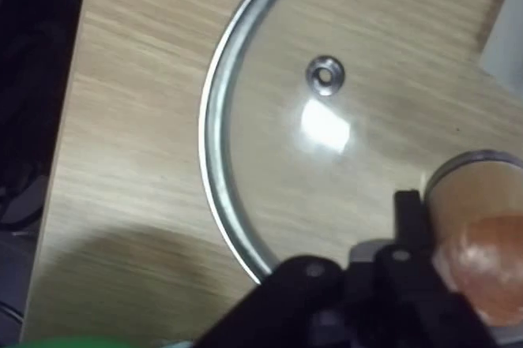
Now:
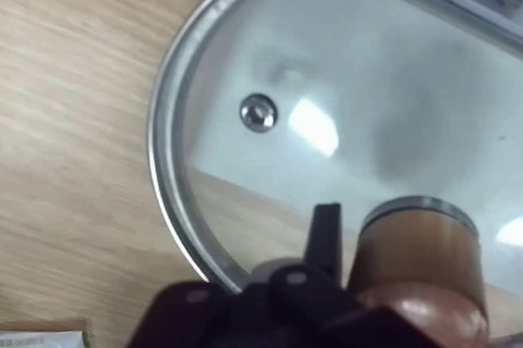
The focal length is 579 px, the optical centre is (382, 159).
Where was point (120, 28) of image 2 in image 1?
[407, 24]
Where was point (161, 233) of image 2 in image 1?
hidden
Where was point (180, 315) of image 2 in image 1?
on the gripper
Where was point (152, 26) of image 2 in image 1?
[433, 19]
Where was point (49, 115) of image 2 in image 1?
[339, 110]
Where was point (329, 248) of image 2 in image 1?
on the gripper
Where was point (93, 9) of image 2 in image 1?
[387, 10]
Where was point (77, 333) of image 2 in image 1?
hidden
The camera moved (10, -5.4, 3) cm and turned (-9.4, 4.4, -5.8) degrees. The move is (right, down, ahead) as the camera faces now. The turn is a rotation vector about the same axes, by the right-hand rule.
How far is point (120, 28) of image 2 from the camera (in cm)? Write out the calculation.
In image 1: (407, 24)
Lens distortion: small
With the camera's turn undone = (407, 24) rotated by (9.4, -4.4, 5.8) degrees = (382, -80)
Parallax in x = 382 − 120 = 262 px
Pixels from centre = 382 − 382 = 0 px
Depth = (focal length × move right − pixels from centre × move ahead) / parallax = (579 × 10 − 0 × 3) / 262 = (5790 − 0) / 262 = 5790 / 262 = 22.1 cm
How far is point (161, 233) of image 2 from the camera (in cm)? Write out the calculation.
In image 1: hidden, so can't triangulate
Estimated depth ≈ 27.1 cm
